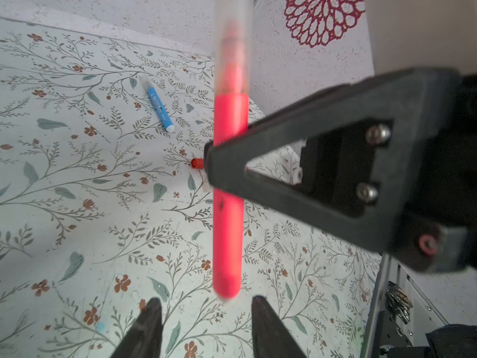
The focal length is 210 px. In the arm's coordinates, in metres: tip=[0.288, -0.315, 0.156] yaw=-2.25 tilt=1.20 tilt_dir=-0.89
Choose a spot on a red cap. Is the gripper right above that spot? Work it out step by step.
Red cap: pixel (196, 162)
Spot straight below the gripper: (130, 343)
Error right in the picture ≈ 0.053 m
Error up in the picture ≈ 0.239 m
Picture right, in the arm's axes = (cos(yaw), sin(yaw)) = (cos(-2.25), sin(-2.25)) = (-0.628, -0.778)
Picture up, in the arm's axes = (-sin(yaw), cos(yaw)) = (0.778, -0.628)
Move = error right · picture right + error up · picture up = 0.053 · (-0.628, -0.778) + 0.239 · (0.778, -0.628) = (0.153, -0.191) m
Goal = tip + move = (0.288, -0.315) + (0.153, -0.191) = (0.441, -0.506) m
Length of the move = √(0.153² + (-0.191)²) = 0.245 m
Lined up (within 0.02 m)? 0.245 ≥ 0.02, so no
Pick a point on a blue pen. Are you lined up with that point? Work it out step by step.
Blue pen: pixel (158, 105)
Spot straight below the gripper: (130, 343)
Error right in the picture ≈ -0.029 m (measured parallel to the ground, though from here the point appears right of the landing spot)
Error up in the picture ≈ 0.337 m
Picture right, in the arm's axes = (cos(yaw), sin(yaw)) = (cos(-2.25), sin(-2.25)) = (-0.628, -0.778)
Picture up, in the arm's axes = (-sin(yaw), cos(yaw)) = (0.778, -0.628)
Move = error right · picture right + error up · picture up = -0.029 · (-0.628, -0.778) + 0.337 · (0.778, -0.628) = (0.280, -0.189) m
Goal = tip + move = (0.288, -0.315) + (0.280, -0.189) = (0.568, -0.504) m
Length of the move = √(0.280² + (-0.189)²) = 0.338 m
Lined up (within 0.02 m)? 0.338 ≥ 0.02, so no
